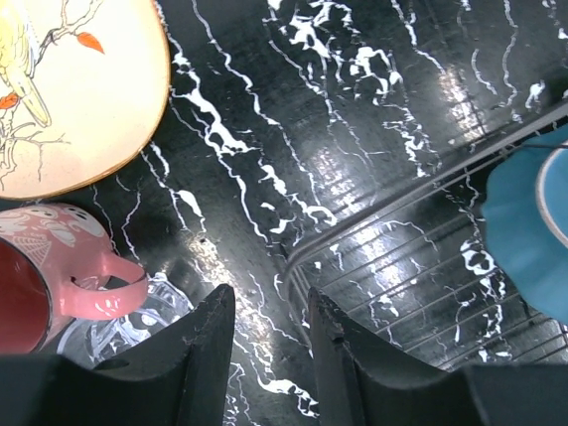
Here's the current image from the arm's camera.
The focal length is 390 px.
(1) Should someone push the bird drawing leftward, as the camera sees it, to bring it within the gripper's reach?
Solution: no
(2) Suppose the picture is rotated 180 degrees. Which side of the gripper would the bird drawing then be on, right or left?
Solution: right
